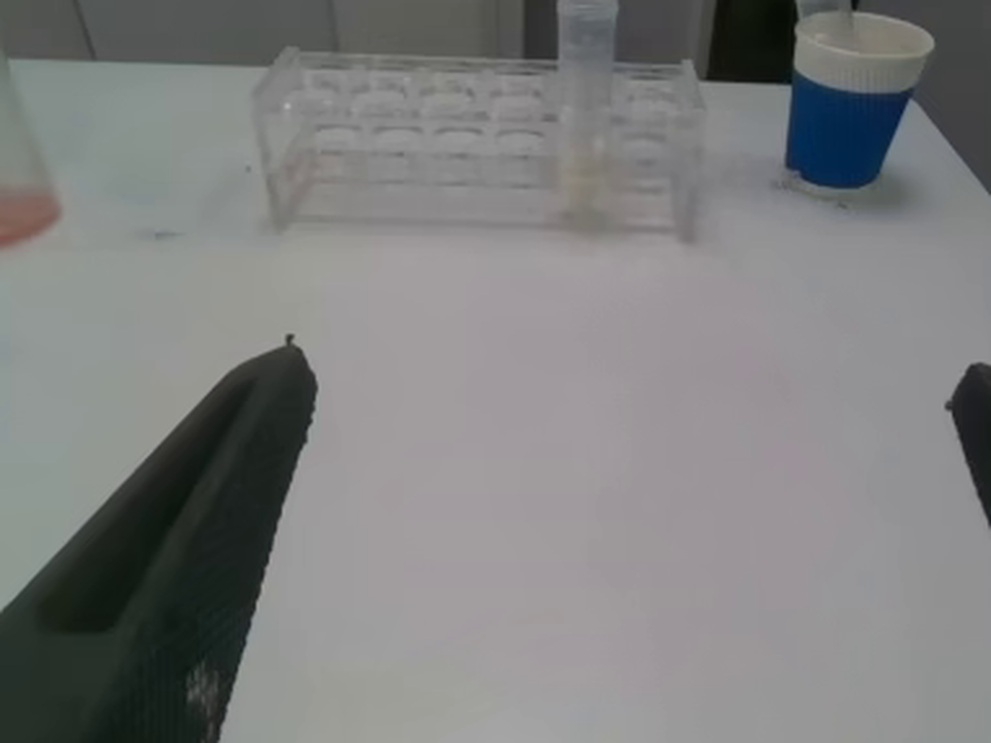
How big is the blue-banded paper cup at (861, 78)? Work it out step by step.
True size ≈ 10.4 cm
Opposite edges: (853, 187), (866, 14)
Size in the image = sqrt((866 - 853)^2 + (187 - 14)^2) = 173 px
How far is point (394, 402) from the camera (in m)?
0.367
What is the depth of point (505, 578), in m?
0.301
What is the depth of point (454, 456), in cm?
34.4
